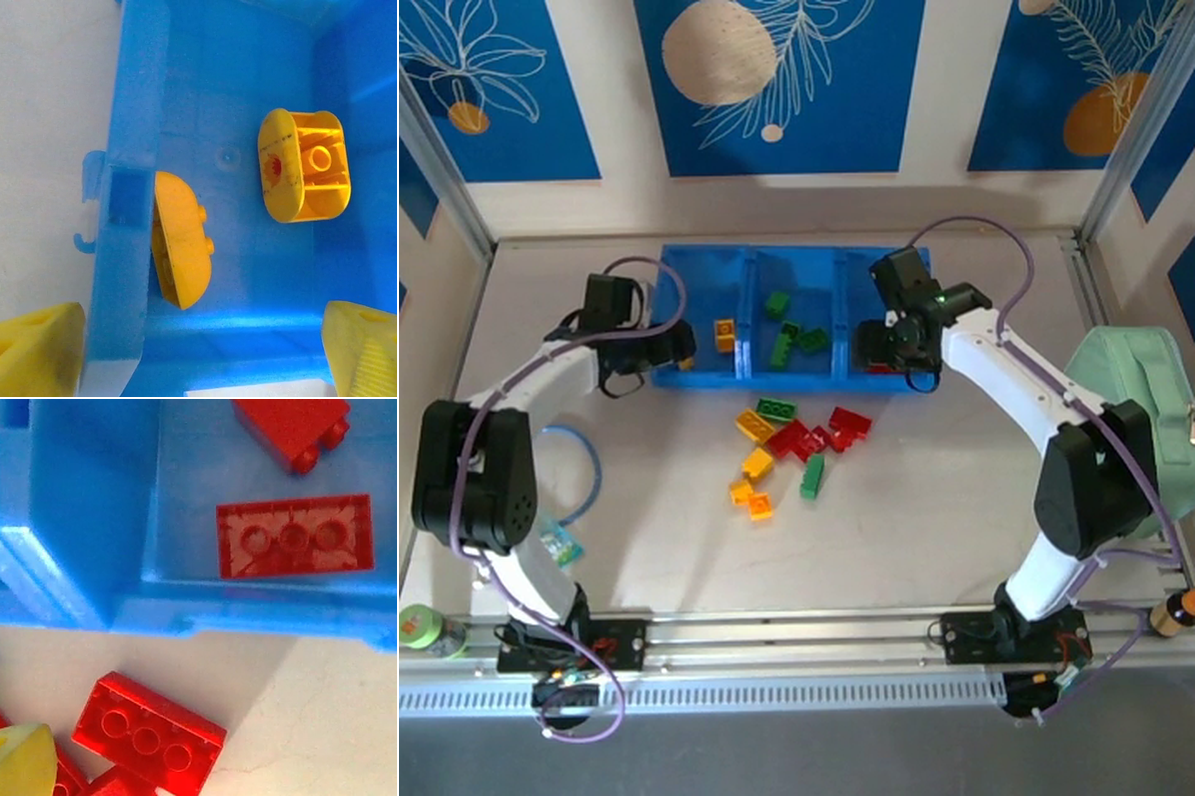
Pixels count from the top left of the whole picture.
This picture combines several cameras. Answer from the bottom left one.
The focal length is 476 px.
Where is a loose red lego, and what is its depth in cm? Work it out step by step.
Position in the image: (148, 736)
Endpoints: (88, 703), (210, 768)
Size in pixels = √((210 − 88)² + (768 − 703)²) = 138 px
Actual size ≈ 6.2 cm
Distance from the camera = focal length × actual size ÷ size in pixels = 476 × 6.2 ÷ 138 = 21.4 cm
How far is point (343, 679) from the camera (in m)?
0.22
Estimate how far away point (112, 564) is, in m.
0.18
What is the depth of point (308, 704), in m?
0.23
